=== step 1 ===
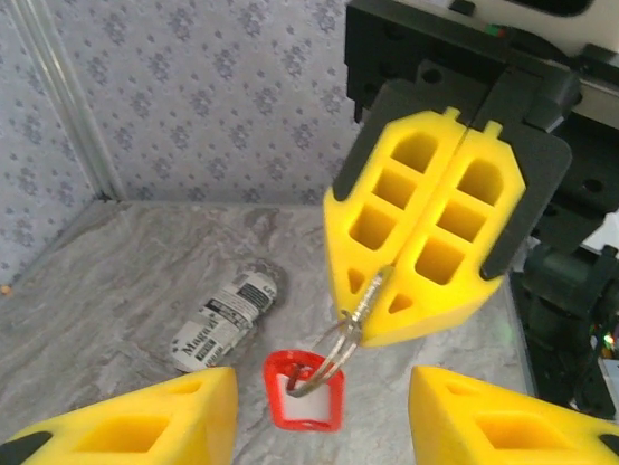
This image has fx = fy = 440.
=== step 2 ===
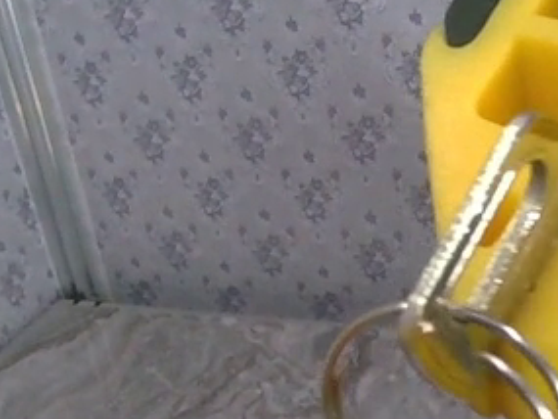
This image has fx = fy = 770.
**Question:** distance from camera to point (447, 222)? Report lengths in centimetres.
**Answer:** 7.6

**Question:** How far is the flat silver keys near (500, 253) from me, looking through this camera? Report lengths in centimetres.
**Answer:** 6.4

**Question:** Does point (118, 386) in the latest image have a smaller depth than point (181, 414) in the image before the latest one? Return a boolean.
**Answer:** False

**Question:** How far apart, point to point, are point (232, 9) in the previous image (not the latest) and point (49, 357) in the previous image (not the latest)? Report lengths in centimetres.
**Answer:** 54.6

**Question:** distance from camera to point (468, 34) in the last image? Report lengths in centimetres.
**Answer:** 8.4

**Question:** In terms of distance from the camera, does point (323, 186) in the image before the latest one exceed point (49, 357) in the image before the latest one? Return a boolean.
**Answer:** True

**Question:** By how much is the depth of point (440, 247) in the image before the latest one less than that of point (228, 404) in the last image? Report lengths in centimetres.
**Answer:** 53.9

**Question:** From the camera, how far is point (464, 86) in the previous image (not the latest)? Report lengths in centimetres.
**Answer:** 11.9

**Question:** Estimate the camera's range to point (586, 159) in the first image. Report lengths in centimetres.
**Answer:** 13.2

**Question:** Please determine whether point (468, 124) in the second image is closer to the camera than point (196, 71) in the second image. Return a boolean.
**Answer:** True

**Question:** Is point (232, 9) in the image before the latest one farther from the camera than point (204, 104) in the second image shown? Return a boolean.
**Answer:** False

